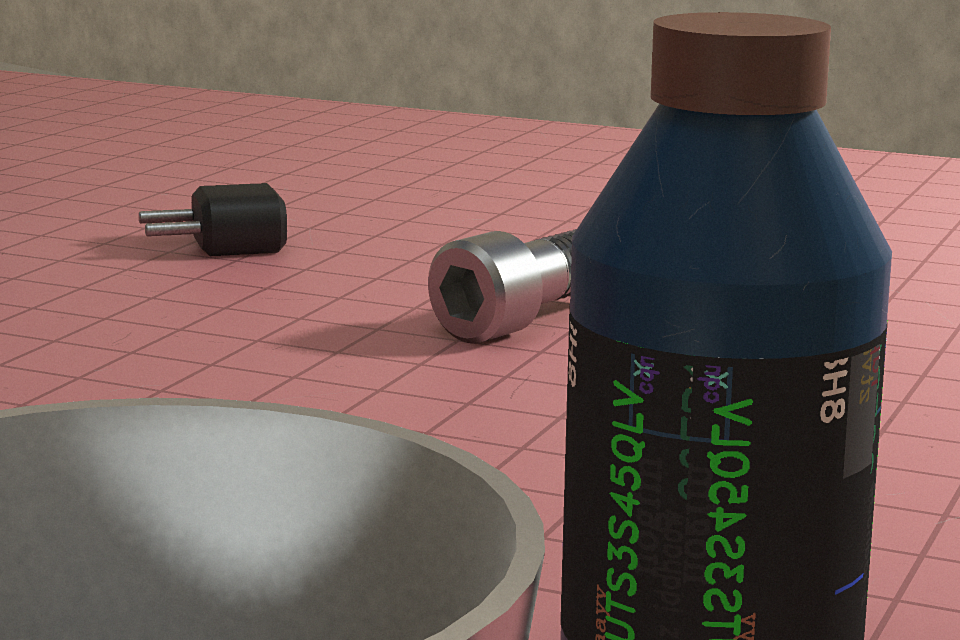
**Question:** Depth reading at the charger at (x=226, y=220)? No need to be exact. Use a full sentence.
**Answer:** In camera coordinates, the charger at (x=226, y=220) has a depth of 68 cm.

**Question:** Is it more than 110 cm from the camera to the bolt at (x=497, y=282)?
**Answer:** No.

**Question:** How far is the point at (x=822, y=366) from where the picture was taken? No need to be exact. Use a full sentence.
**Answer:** The range from the camera to the point at (x=822, y=366) is 33 cm.

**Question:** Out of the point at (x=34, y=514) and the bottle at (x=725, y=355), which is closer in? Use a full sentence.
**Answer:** For the point at (x=34, y=514) versus the bottle at (x=725, y=355), closer to the camera is the point at (x=34, y=514).

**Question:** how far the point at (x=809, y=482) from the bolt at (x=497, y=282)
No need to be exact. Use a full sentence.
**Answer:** Measured in 3D, the distance from the point at (x=809, y=482) to the bolt at (x=497, y=282) is 25 cm.

